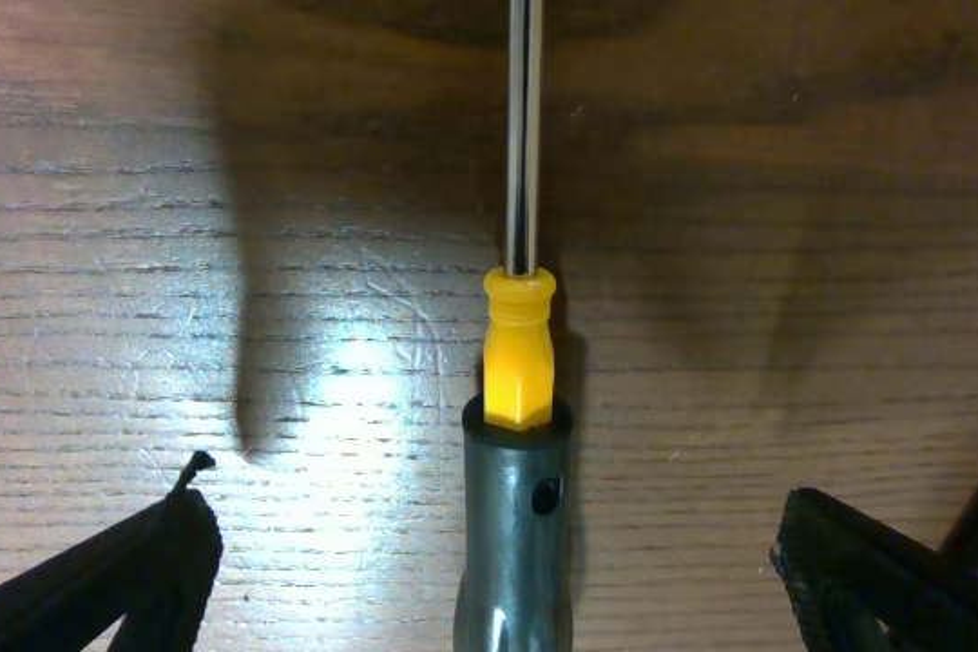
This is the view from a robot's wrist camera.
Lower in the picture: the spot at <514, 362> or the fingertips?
the fingertips

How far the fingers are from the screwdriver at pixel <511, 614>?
1.8 cm

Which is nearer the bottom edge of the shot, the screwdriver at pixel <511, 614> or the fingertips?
the screwdriver at pixel <511, 614>

